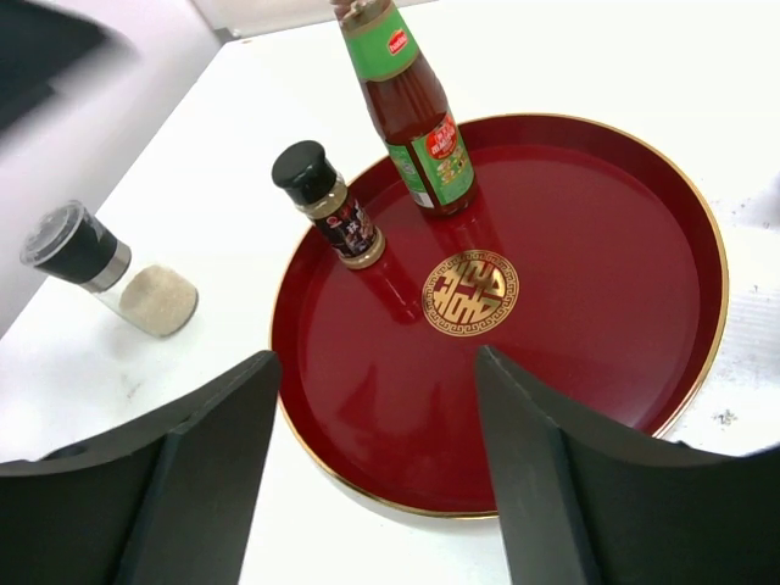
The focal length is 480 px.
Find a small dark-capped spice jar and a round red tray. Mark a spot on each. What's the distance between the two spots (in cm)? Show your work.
Small dark-capped spice jar: pixel (301, 171), depth ≈ 31.0 cm
Round red tray: pixel (583, 262), depth ≈ 31.6 cm
Difference in the image plane ≈ 19.4 cm
Depth difference = 31.6 - 31.0 = 0.6 cm
Straight-line distance = √(difference in the image plane² + depth difference²) = √(19.4² + 0.6²) = 19.4 cm
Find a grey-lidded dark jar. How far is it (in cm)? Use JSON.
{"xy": [68, 246], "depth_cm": 35.4}
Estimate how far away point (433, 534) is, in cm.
27.2
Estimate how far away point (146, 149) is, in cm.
68.4
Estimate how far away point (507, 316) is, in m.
0.318
